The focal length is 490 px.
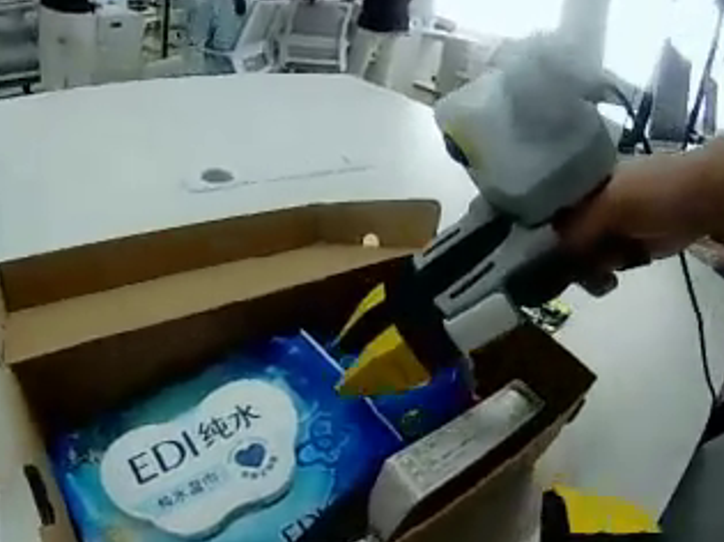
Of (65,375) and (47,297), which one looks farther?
(47,297)

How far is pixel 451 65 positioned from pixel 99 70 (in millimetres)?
3103

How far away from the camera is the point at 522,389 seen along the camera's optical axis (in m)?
0.284

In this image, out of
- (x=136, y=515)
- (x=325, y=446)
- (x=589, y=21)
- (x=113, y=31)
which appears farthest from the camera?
(x=589, y=21)

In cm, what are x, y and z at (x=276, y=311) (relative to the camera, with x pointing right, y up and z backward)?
(-5.0, -2.4, -28.0)

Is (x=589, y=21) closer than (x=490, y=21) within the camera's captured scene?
Yes

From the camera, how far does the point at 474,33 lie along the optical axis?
4.531 metres

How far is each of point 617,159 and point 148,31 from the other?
10.814 feet

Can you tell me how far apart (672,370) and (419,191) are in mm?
410

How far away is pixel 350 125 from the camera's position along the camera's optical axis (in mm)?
877

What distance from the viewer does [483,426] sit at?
0.827 ft

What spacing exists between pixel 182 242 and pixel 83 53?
2544mm

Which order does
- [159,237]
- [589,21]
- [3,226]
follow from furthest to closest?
1. [589,21]
2. [3,226]
3. [159,237]

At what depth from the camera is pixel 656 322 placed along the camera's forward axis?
0.518m

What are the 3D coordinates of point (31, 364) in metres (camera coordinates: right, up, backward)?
(-0.154, -0.045, -0.187)

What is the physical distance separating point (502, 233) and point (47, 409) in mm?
253

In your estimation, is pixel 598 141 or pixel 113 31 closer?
pixel 598 141

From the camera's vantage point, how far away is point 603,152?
0.199 m

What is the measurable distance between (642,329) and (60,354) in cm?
56.1

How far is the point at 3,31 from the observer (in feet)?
6.662

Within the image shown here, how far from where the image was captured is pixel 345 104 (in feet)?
3.334

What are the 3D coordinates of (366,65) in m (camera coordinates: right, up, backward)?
(0.078, 1.530, -3.409)

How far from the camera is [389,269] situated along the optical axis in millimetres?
333
